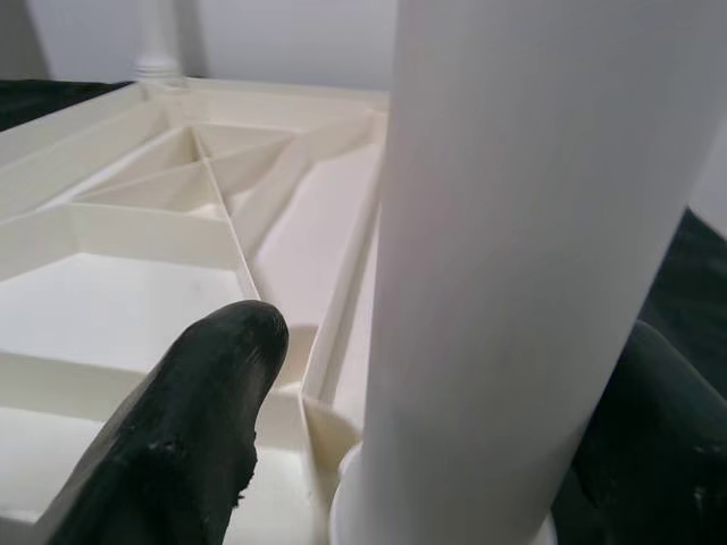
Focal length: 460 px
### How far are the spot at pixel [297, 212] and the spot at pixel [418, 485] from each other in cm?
25.7

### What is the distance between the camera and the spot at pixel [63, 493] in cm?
5.6

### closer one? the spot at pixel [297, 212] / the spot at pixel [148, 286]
spot at pixel [148, 286]

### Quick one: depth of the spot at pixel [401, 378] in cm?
6.4

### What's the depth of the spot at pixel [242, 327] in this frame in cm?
8.0

